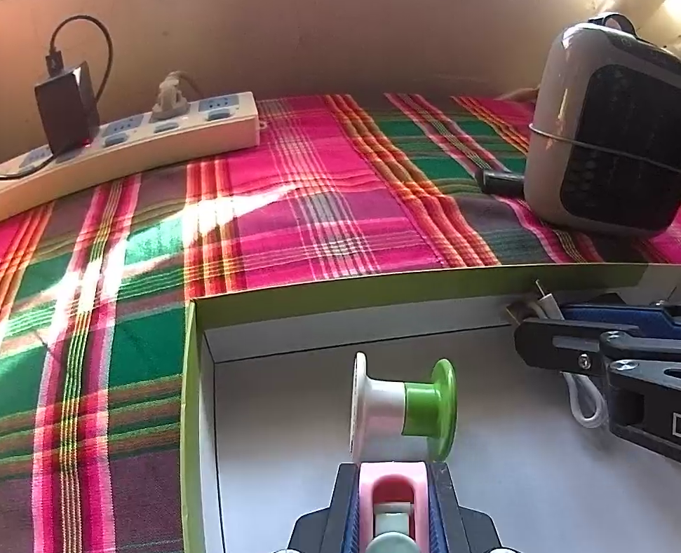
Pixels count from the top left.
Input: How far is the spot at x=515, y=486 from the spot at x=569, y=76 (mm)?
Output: approx. 203 mm
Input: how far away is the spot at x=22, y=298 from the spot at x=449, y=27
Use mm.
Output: approx. 481 mm
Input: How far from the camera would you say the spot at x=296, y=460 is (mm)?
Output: approx. 135 mm
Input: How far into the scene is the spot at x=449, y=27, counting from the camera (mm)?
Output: approx. 433 mm
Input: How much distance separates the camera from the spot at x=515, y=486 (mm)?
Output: approx. 126 mm
